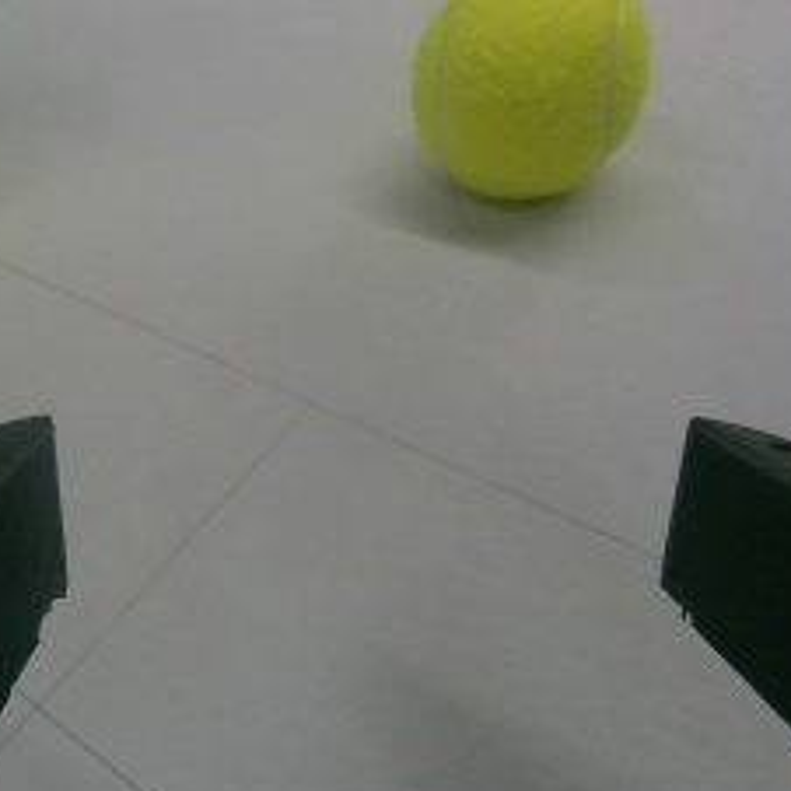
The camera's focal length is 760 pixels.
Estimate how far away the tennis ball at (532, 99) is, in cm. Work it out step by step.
Real span ≈ 6.1 cm
Opposite edges: (414, 99), (642, 99)
Span in the image = 642 − 414 = 228 px
Depth = focal length × real span ÷ span in the image = 760 × 6.1 ÷ 228 = 20.3 cm
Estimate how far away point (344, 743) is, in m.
0.14
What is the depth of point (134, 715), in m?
0.14
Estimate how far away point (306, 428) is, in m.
0.19
